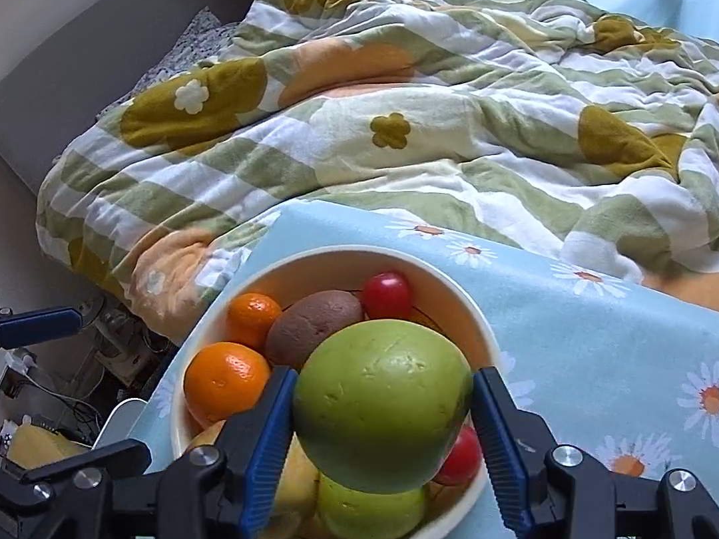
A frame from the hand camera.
**Of the statements the orange at [227, 376] is nearer or the green fruit at [382, 394] is nearer, regarding closeness to the lens, which one is an error?**
the orange is nearer

**To make the green fruit at [382, 394] bump the orange at [227, 376] by a sideways shove, should the shove go leftward or rightward, as the camera sees it?**
leftward

**If this photo were flipped left to right, would the green fruit at [382, 394] appear to the left or right of the orange at [227, 376]?**
left

**Were the two exactly the same model, which would appear tinier in this gripper's view, the green fruit at [382, 394] or the orange at [227, 376]?**
the orange

